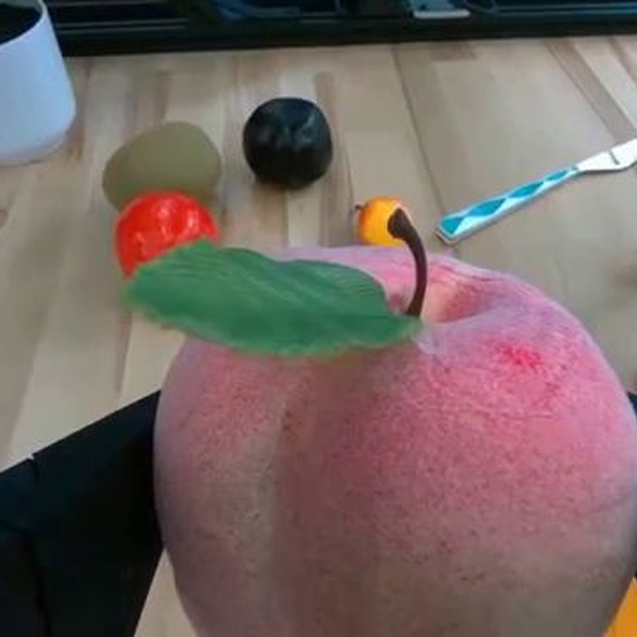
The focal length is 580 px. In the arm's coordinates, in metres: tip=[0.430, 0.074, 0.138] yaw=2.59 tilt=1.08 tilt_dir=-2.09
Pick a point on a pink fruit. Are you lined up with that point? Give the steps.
Pink fruit: pixel (399, 445)
Spot straight below the gripper: (399, 415)
Gap right in the picture ≈ -0.002 m
Gap up in the picture ≈ -0.025 m
Picture right, in the arm's axes = (cos(yaw), sin(yaw)) = (cos(2.59), sin(2.59)) = (-0.852, 0.524)
Picture up, in the arm's axes = (-sin(yaw), cos(yaw)) = (-0.524, -0.852)
Move = gap right * picture right + gap up * picture up = -0.002 * (-0.852, 0.524) + (-0.025) * (-0.524, -0.852) = (0.015, 0.020) m
Target = tip + move = (0.430, 0.074) + (0.015, 0.020) = (0.445, 0.094) m
Length of the move = sqrt(0.015^2 + 0.020^2) = 0.025 m
Lined up (within 0.02 m)? 0.025 >= 0.02, so no
